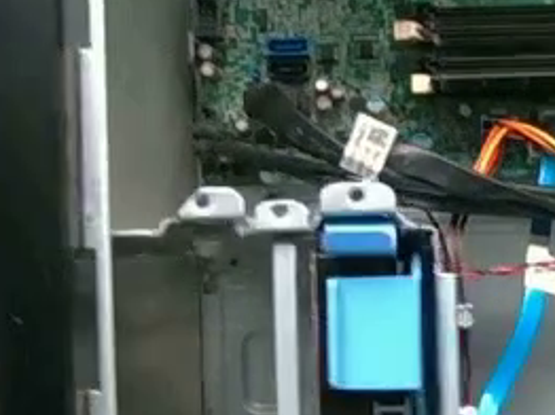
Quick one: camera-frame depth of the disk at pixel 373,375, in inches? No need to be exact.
approximately 8 in
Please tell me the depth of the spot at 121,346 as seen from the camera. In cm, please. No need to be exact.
approximately 27 cm
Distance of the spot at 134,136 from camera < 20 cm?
no
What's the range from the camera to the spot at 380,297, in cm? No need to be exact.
approximately 19 cm
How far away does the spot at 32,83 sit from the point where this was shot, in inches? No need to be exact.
approximately 8 in
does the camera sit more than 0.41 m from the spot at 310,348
no
